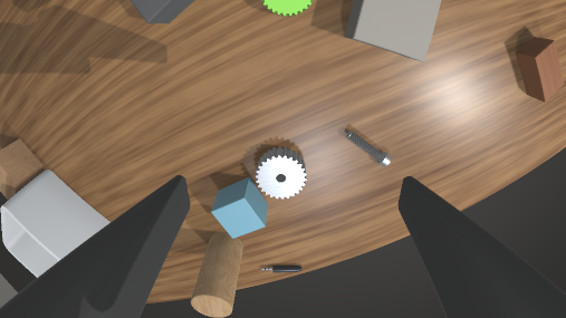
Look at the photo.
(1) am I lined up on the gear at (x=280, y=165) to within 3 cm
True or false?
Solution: false
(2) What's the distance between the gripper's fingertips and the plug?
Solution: about 25 cm
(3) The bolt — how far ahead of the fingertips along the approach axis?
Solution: about 14 cm
